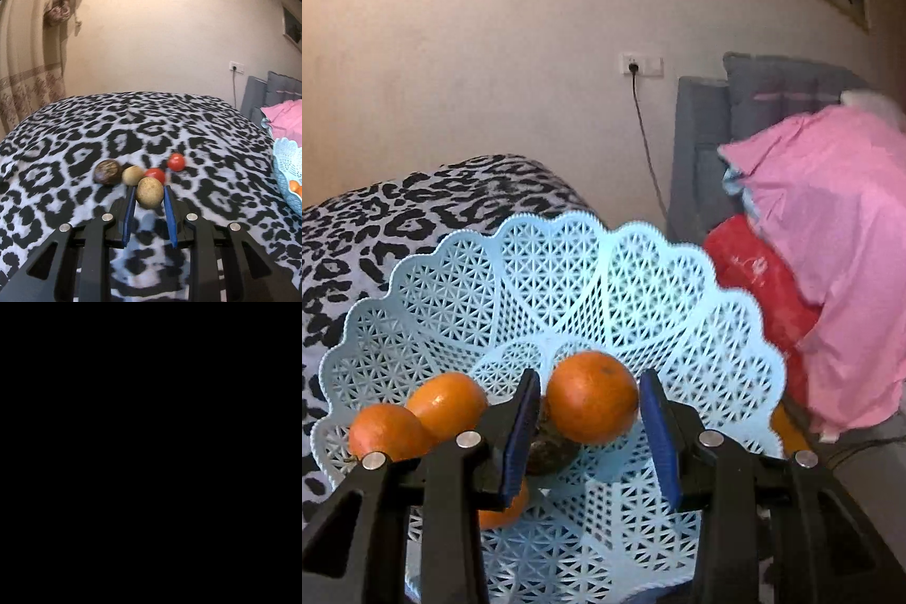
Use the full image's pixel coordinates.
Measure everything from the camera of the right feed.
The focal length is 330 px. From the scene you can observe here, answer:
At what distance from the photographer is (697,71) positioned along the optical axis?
3.489 ft

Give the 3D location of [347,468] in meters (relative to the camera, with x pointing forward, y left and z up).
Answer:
(0.086, 0.101, -0.068)

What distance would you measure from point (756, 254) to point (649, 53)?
2.818 feet

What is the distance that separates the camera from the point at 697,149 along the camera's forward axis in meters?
1.141

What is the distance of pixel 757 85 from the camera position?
915 mm

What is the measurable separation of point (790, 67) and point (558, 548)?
1.554 meters

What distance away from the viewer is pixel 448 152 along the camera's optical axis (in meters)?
0.975

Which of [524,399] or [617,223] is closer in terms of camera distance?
[524,399]

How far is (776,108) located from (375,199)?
133.7 cm

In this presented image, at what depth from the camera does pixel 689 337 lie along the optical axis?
0.175 m

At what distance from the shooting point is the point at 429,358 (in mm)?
170

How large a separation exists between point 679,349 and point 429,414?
0.131 meters

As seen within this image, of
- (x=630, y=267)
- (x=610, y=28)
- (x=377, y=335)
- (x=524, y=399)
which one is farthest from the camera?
(x=610, y=28)

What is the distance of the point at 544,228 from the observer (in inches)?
8.19

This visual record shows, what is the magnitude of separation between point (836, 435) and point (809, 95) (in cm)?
133.5

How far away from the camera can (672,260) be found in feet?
0.620

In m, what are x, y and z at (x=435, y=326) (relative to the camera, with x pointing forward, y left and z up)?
(0.181, 0.104, -0.015)

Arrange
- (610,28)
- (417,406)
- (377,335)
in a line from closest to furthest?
1. (417,406)
2. (377,335)
3. (610,28)

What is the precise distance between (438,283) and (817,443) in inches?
40.07

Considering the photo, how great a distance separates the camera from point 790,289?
858 millimetres

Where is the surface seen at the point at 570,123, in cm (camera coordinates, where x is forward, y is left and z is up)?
(106.6, 11.7, 65.9)

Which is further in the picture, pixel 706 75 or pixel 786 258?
pixel 706 75

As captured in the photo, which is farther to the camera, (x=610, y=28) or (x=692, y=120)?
(x=692, y=120)
